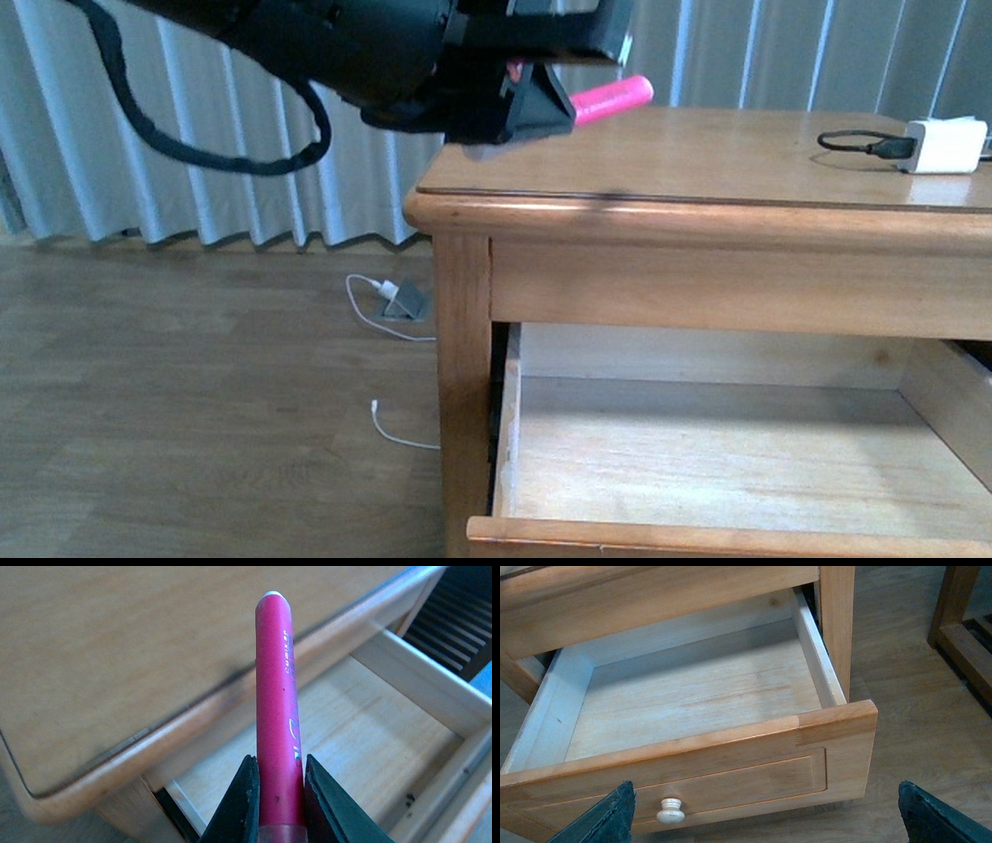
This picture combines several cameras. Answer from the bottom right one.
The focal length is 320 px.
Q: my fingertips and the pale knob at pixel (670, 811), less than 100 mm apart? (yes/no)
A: no
